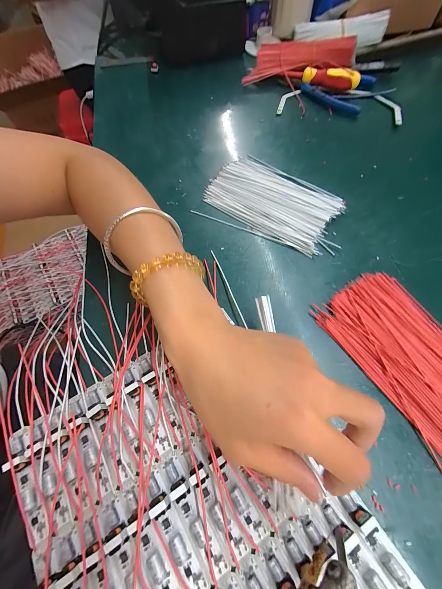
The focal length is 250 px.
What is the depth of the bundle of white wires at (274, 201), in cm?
27.8
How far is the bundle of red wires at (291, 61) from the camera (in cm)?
34.6
